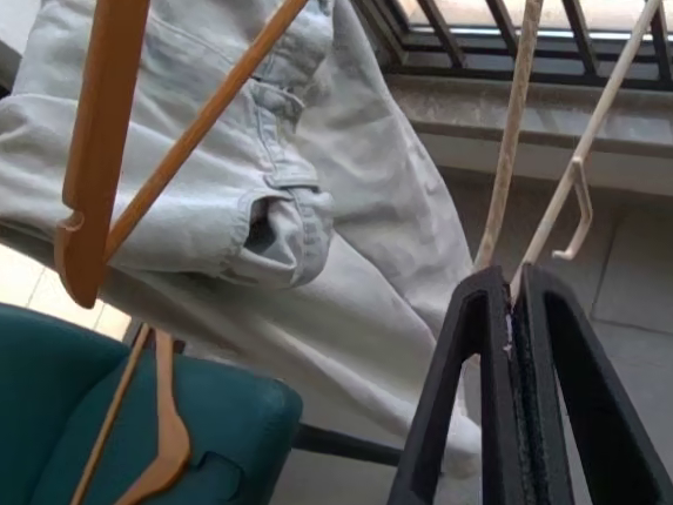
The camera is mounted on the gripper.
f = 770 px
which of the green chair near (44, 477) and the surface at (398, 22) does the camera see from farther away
The surface at (398, 22)
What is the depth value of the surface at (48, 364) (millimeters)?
1157 millimeters
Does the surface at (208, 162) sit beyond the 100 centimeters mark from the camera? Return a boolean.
False
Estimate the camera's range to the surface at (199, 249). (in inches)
20.0 inches
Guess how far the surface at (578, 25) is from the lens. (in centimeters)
116.3 centimeters
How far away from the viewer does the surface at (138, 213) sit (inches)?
15.4 inches
